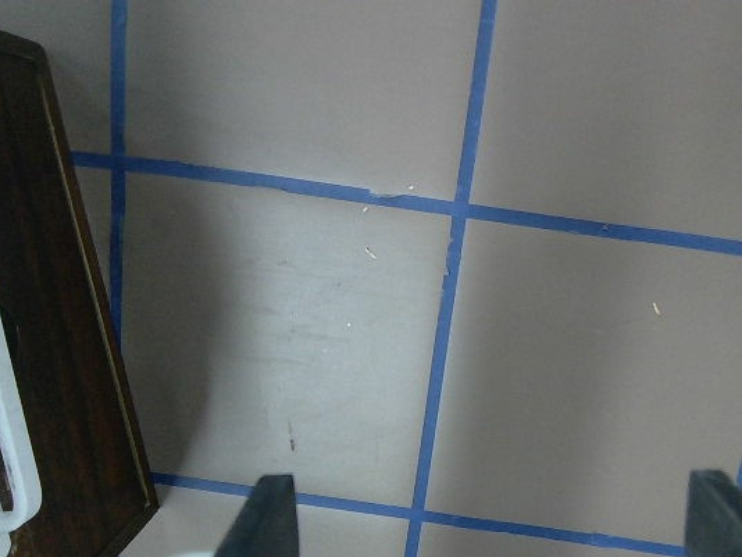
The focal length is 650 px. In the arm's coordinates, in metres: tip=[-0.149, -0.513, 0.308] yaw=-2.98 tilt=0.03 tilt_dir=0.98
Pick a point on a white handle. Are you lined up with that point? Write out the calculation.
White handle: pixel (4, 399)
Going straight down, the gripper lands at: (478, 288)
Error right in the image ≈ -0.230 m
Error up in the image ≈ -0.026 m
Image right, in the arm's axes = (cos(yaw), sin(yaw)) = (cos(-2.98), sin(-2.98)) = (-0.987, -0.161)
Image up, in the arm's axes = (-sin(yaw), cos(yaw)) = (0.161, -0.987)
Move = error right · image right + error up · image up = -0.230 · (-0.987, -0.161) + (-0.026) · (0.161, -0.987) = (0.223, 0.063) m
Target = tip + move = (-0.149, -0.513) + (0.223, 0.063) = (0.074, -0.450) m
Distance to move = √(0.223² + 0.063²) = 0.232 m
Lined up (within 0.02 m)? 0.232 ≥ 0.02, so no
